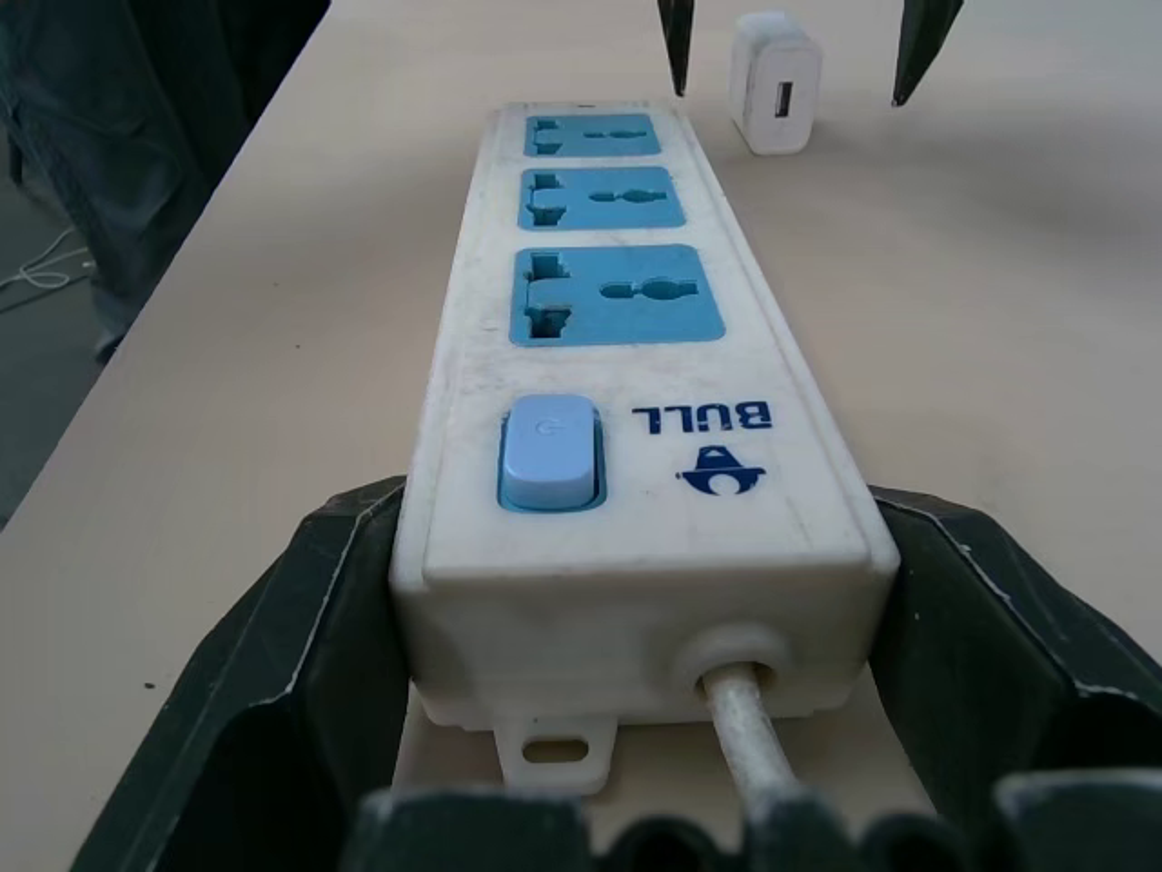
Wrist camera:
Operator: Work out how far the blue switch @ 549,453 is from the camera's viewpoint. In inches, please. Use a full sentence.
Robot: From the look of it, the blue switch @ 549,453 is 3.1in from the camera.
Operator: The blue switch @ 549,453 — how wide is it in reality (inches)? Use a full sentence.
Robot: The blue switch @ 549,453 is approximately 0.4in in width.
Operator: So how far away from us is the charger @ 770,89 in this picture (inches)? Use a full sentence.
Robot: The charger @ 770,89 lies at roughly 8.7in from the camera.
